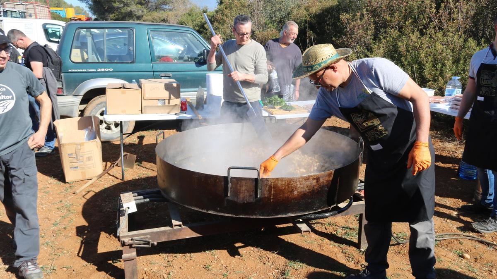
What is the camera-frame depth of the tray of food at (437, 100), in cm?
501.6
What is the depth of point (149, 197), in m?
3.084
